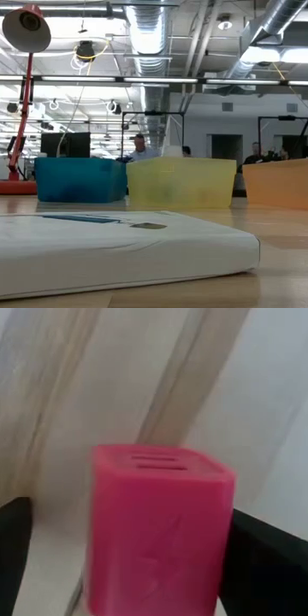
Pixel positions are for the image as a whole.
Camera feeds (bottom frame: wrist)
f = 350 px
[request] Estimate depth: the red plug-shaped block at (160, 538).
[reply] 8.3 cm.
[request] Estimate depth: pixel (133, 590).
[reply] 8.5 cm.
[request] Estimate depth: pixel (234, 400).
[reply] 11.3 cm.
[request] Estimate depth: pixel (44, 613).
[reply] 11.9 cm.
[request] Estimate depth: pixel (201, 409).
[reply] 11.1 cm.
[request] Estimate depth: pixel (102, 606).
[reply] 8.6 cm.
